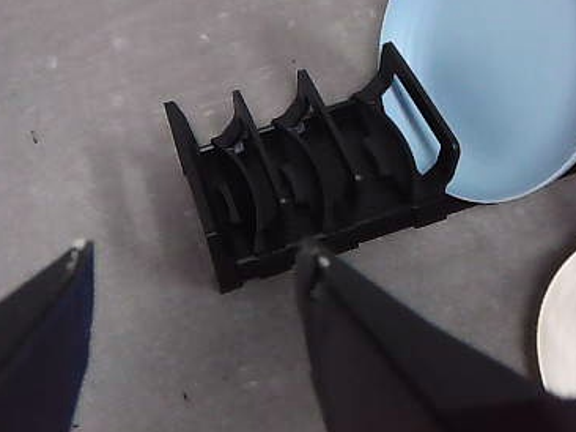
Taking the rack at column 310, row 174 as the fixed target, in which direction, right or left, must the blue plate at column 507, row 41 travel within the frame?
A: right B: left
B
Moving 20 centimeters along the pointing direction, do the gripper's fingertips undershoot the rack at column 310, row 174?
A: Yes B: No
A
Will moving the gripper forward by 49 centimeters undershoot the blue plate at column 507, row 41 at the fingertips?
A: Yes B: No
B
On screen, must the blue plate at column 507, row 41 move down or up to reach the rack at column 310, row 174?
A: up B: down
B
